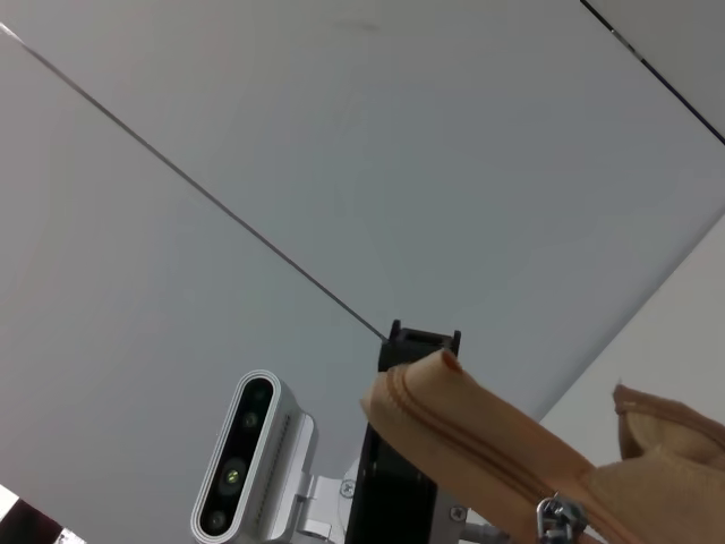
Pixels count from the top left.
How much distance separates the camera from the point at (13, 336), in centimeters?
70.5 cm.
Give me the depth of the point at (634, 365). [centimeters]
68.0 cm.
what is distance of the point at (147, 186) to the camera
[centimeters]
69.8 cm.
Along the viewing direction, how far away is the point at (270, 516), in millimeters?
284 mm.
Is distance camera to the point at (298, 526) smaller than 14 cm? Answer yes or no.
No.
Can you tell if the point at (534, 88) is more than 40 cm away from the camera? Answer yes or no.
Yes.
